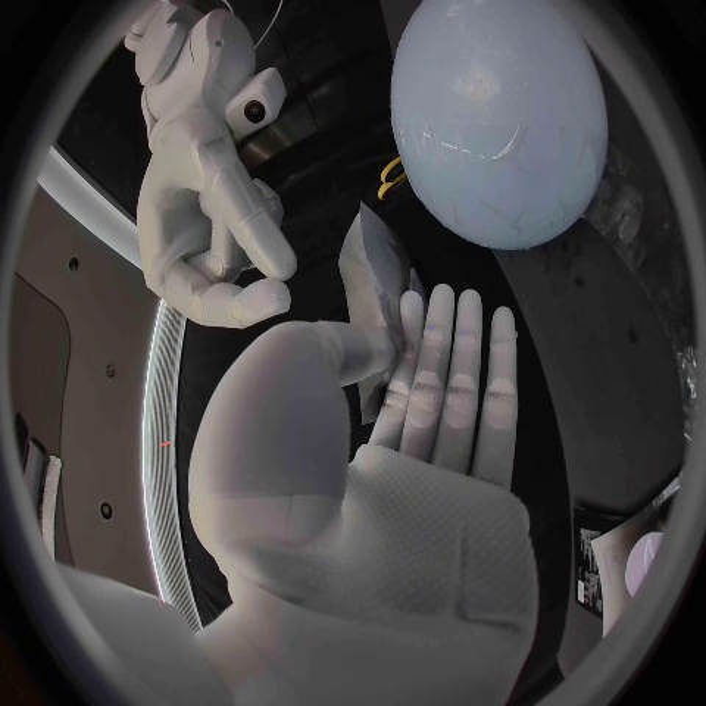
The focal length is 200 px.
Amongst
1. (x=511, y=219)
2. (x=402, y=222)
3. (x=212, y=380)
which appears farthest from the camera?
(x=212, y=380)

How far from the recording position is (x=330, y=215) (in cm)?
85.5

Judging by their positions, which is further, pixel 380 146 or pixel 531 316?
pixel 380 146

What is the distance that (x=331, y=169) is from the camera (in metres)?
0.903

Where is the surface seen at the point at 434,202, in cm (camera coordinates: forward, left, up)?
(12.4, -5.8, 9.0)

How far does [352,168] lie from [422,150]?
1.006 m

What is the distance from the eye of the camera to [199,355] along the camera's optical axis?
1058 millimetres

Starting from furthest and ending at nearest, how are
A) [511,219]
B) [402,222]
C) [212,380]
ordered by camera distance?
1. [212,380]
2. [402,222]
3. [511,219]

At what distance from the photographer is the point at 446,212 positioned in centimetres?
12.3

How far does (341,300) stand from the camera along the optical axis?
738 mm

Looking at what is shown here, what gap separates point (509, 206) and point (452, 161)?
0.041 m

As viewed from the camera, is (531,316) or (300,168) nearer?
(531,316)

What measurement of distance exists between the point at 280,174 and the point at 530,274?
1.298 m

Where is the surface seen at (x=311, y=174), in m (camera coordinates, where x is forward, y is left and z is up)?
(0.951, 0.257, 0.830)

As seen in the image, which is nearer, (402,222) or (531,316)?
(531,316)

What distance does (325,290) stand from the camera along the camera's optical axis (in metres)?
0.781

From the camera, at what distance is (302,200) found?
94.3 cm

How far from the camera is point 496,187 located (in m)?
0.082

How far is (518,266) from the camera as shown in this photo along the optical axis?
9.14 inches

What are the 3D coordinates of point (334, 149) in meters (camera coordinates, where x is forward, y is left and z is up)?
(0.894, 0.119, 0.929)

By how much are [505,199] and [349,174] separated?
1022 millimetres

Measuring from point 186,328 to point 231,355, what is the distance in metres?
0.779

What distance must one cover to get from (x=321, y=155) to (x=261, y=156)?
0.358m
